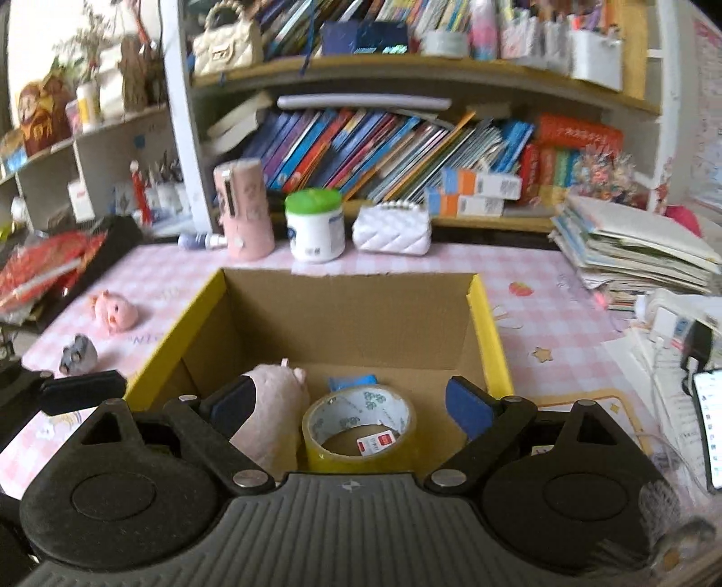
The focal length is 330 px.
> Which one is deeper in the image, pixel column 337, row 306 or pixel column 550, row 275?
pixel column 550, row 275
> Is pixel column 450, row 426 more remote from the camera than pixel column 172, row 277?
Nope.
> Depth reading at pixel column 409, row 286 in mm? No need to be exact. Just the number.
288
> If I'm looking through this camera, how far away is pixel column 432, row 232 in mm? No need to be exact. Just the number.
609
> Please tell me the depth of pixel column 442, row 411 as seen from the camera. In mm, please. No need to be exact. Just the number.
298
